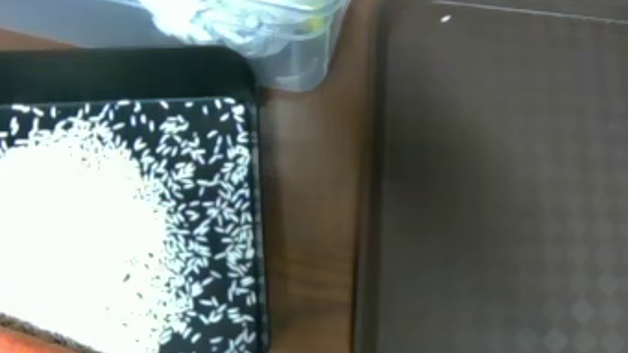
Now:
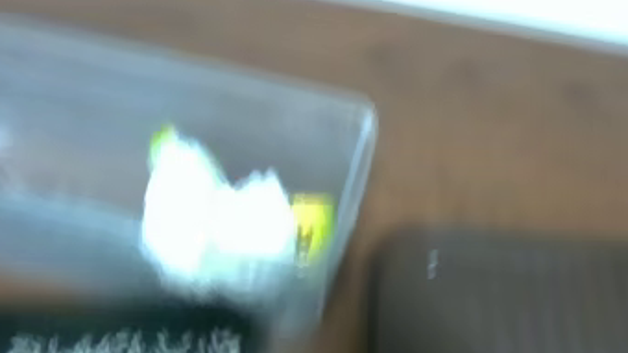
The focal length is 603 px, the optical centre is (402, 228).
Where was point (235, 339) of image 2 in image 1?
[237, 97]
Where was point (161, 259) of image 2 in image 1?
[151, 8]
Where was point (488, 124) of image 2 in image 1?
out of view
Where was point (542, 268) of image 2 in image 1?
[561, 24]
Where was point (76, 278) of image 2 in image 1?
[64, 32]
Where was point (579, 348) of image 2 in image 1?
[593, 108]
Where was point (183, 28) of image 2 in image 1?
out of view
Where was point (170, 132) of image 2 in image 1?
out of view
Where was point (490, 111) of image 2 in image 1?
out of view
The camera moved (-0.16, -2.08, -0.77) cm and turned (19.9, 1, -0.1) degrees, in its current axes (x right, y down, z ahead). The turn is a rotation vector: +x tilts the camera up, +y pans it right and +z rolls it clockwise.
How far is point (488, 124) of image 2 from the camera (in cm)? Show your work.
Same point in image 1: out of view, so can't triangulate
Depth ~ 54.3 cm
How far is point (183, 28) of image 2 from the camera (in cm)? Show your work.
Same point in image 1: out of view, so can't triangulate
Depth ~ 56.8 cm
